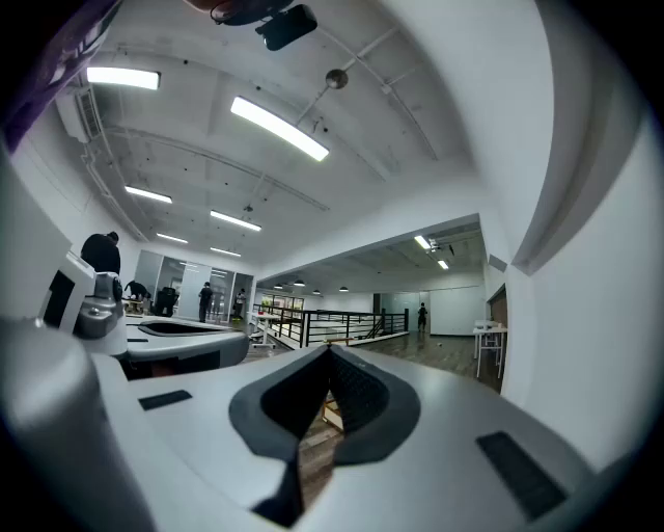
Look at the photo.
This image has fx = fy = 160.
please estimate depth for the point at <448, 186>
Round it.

Maybe 1.59 m.

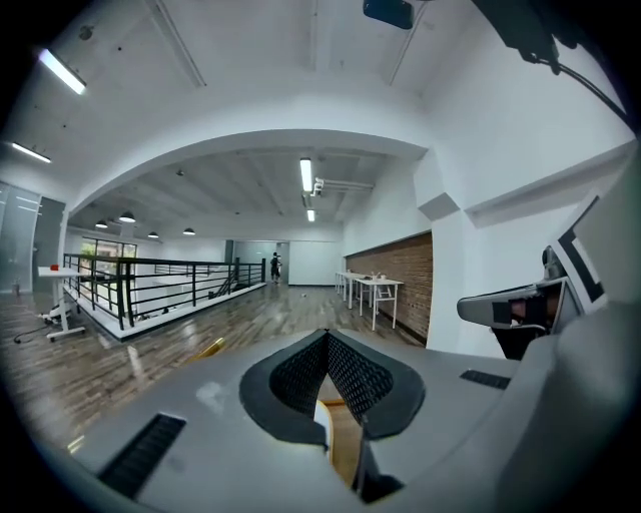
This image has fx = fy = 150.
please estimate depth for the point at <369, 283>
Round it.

Maybe 2.25 m.

